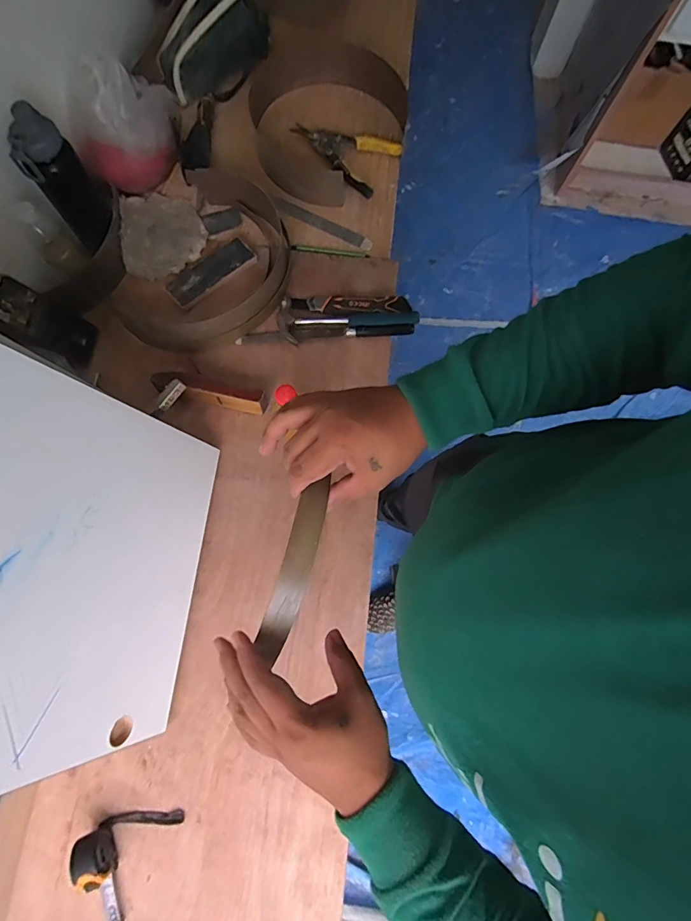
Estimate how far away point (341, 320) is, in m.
0.811
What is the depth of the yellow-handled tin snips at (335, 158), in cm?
94.4
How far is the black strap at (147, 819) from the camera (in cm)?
64.0
